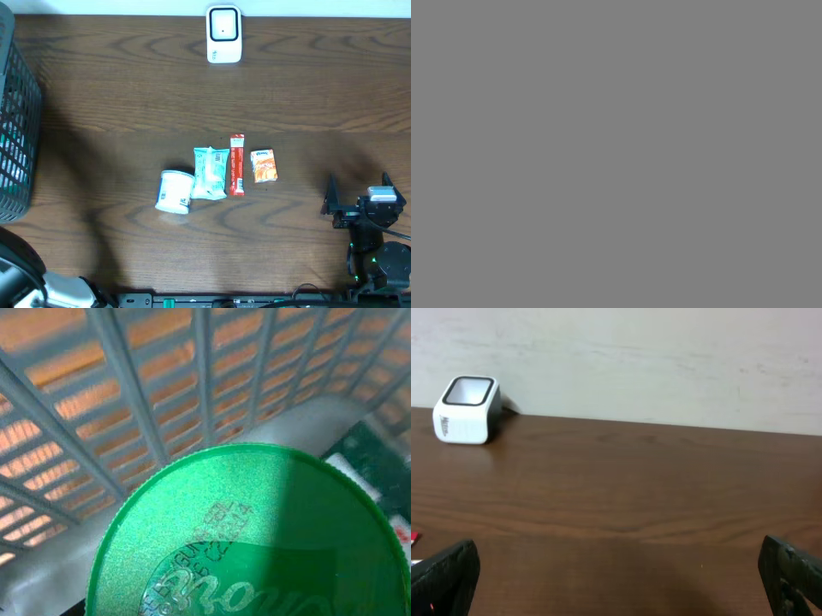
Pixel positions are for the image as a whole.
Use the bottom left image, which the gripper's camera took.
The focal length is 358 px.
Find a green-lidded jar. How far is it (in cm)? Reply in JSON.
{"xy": [249, 570], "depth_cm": 6.9}
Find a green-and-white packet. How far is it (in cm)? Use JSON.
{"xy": [408, 517], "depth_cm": 28.7}
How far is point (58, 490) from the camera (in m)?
0.20
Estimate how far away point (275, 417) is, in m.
0.29
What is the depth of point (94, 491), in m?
0.22
